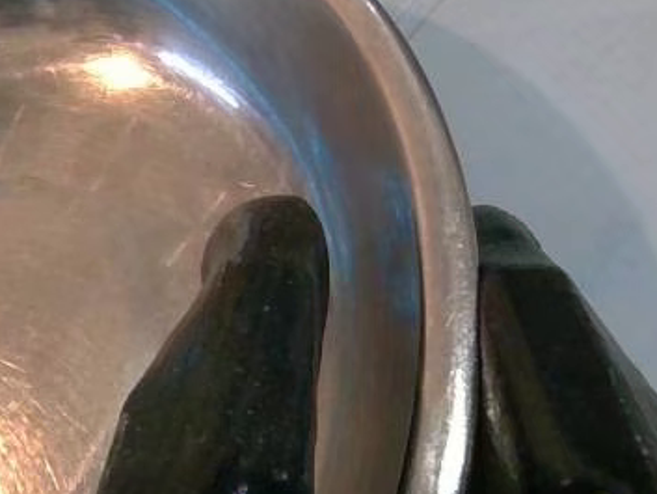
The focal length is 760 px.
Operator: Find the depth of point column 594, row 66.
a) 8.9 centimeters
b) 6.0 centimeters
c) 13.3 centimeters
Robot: c
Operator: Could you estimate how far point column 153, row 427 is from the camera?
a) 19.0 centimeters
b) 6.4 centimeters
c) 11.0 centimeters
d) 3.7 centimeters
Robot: b
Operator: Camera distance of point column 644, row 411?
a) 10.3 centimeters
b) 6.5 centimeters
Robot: b
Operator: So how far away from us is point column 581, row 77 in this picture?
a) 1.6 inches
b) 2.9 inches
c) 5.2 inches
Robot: c
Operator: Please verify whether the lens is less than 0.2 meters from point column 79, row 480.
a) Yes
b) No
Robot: a
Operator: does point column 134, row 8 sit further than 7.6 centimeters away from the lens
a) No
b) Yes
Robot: b
